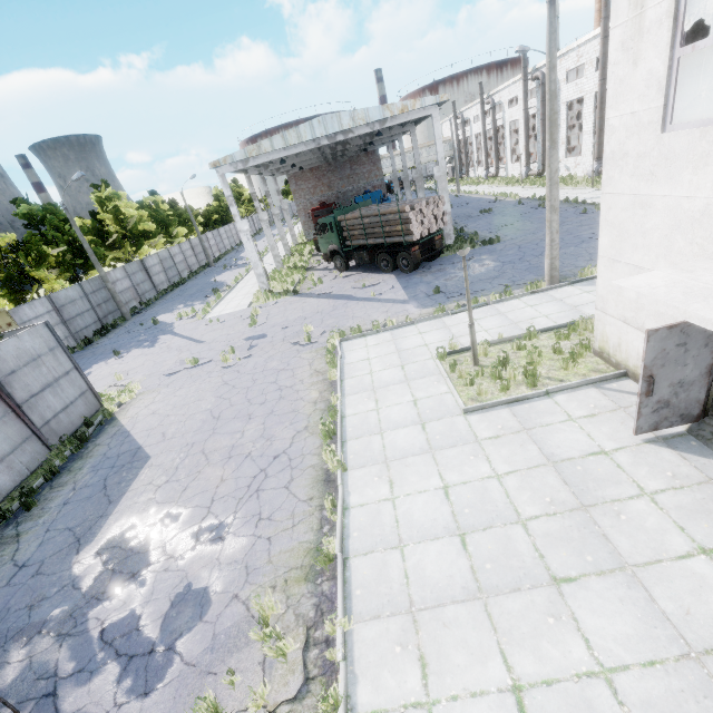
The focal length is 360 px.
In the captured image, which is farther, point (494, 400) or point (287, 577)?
point (494, 400)

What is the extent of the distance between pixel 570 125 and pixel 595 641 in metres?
47.8

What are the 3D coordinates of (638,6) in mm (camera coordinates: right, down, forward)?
(4567, -5667, 5766)

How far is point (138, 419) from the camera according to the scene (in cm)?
1248

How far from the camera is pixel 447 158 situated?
78.1 metres

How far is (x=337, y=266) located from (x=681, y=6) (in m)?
20.6

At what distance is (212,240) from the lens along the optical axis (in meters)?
52.2

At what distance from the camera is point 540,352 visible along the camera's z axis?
9.43 metres

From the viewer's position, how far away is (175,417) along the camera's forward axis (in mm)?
11961

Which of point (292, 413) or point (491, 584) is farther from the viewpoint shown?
point (292, 413)

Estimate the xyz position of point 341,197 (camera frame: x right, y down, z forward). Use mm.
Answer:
(-1739, -18355, 41219)

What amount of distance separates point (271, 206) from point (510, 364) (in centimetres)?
3138

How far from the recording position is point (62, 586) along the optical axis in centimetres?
693

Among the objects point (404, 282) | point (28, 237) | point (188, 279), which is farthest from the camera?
point (188, 279)

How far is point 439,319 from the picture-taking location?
13.7 metres

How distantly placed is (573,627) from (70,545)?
967 cm

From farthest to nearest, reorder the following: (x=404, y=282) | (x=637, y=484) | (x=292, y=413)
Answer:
1. (x=404, y=282)
2. (x=292, y=413)
3. (x=637, y=484)

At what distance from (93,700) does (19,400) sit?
9.79 metres

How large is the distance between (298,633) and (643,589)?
467cm

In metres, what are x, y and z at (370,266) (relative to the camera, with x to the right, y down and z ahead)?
(0.94, -6.07, 24.12)

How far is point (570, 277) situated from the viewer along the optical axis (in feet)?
46.2

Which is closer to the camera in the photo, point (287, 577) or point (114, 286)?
point (287, 577)

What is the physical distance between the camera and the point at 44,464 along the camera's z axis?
11359 millimetres
